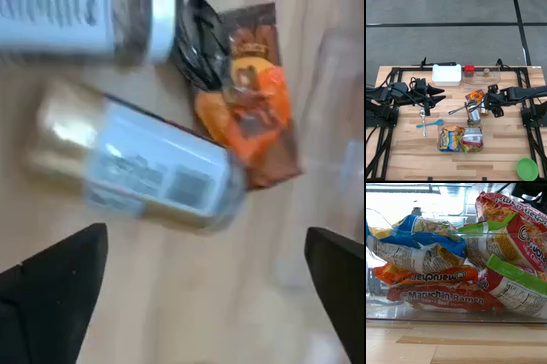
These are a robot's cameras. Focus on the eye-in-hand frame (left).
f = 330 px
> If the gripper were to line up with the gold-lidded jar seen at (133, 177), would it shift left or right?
left
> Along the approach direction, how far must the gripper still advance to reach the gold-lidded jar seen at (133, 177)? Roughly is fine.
around 54 millimeters
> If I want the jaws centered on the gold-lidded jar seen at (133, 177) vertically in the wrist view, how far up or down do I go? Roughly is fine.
up by 3 millimeters
